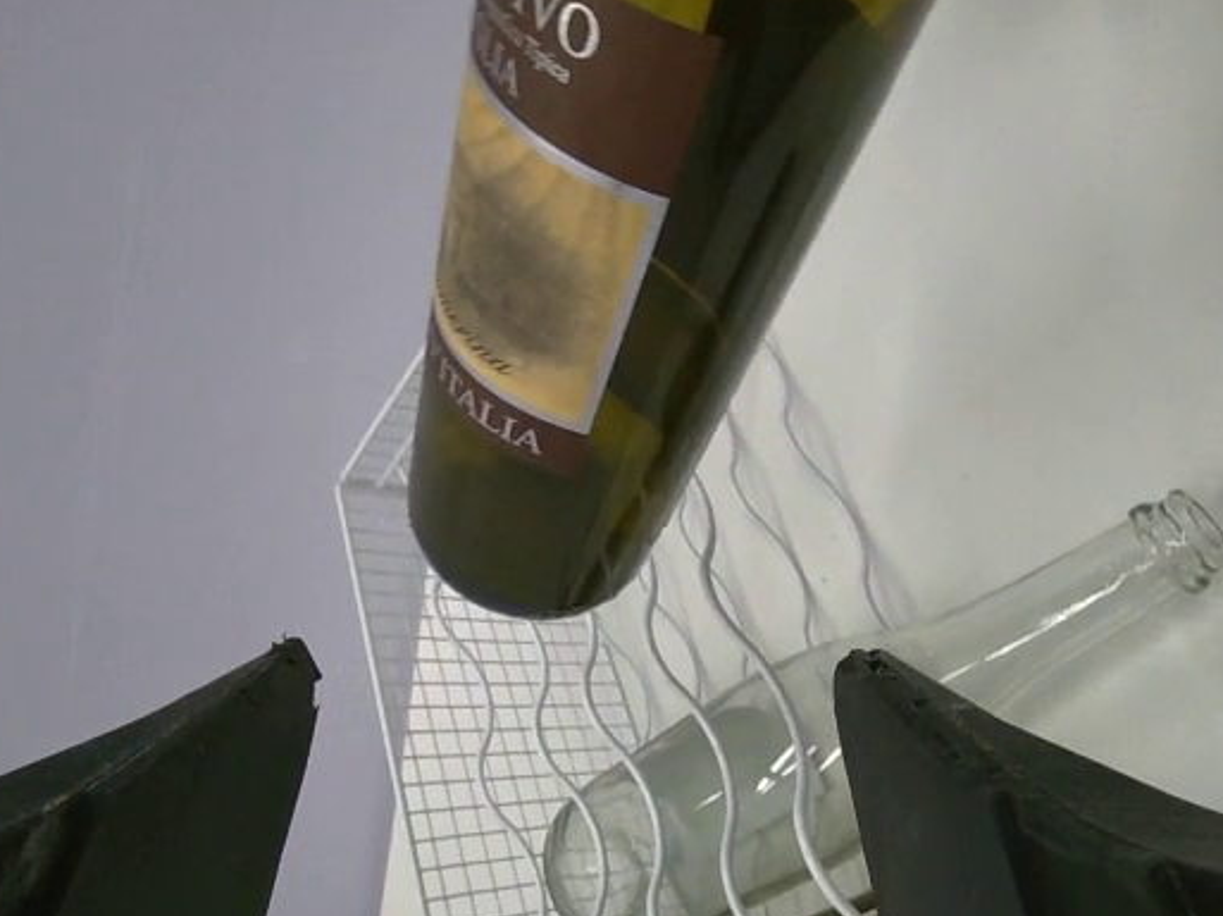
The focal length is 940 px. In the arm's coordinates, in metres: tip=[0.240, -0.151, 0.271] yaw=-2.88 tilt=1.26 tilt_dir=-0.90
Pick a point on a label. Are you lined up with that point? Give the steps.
Label: pixel (582, 87)
Going straight down, the gripper lands at: (1202, 702)
Gap right in the image ~ 0.017 m, after correcting for the viewing angle (in raw pixels, the point is left of the landing spot)
Gap up in the image ~ 0.090 m
Image right, in the arm's axes = (cos(yaw), sin(yaw)) = (cos(-2.88), sin(-2.88)) = (-0.966, -0.259)
Image up, in the arm's axes = (-sin(yaw), cos(yaw)) = (0.259, -0.966)
Move = gap right * image right + gap up * image up = 0.017 * (-0.966, -0.259) + 0.090 * (0.259, -0.966) = (0.007, -0.091) m
New position = tip + move = (0.240, -0.151) + (0.007, -0.091) = (0.247, -0.242) m
Distance to move = sqrt(0.007**2 + (-0.091)**2) = 0.091 m
Lined up (within 0.02 m)? 0.091 >= 0.02, so no
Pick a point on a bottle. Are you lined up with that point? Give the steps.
Bottle: pixel (663, 127)
Going straight down, the gripper lands at: (1202, 702)
Gap right in the image ~ 0.023 m, after correcting for the viewing angle (in raw pixels, the point is left of the landing spot)
Gap up in the image ~ 0.085 m
Image right, in the arm's axes = (cos(yaw), sin(yaw)) = (cos(-2.88), sin(-2.88)) = (-0.966, -0.259)
Image up, in the arm's axes = (-sin(yaw), cos(yaw)) = (0.259, -0.966)
Move = gap right * image right + gap up * image up = 0.023 * (-0.966, -0.259) + 0.085 * (0.259, -0.966) = (0.000, -0.088) m
New position = tip + move = (0.240, -0.151) + (0.000, -0.088) = (0.240, -0.239) m
Distance to move = sqrt(0.000**2 + (-0.088)**2) = 0.088 m
Lined up (within 0.02 m)? 0.088 >= 0.02, so no
